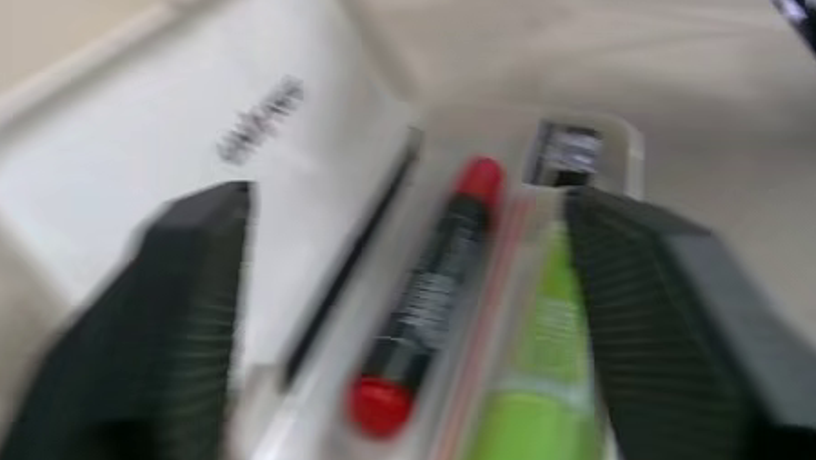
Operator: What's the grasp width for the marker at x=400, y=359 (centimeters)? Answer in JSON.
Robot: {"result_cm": 1.6}
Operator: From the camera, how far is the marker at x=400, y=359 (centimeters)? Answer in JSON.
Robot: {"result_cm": 18.5}
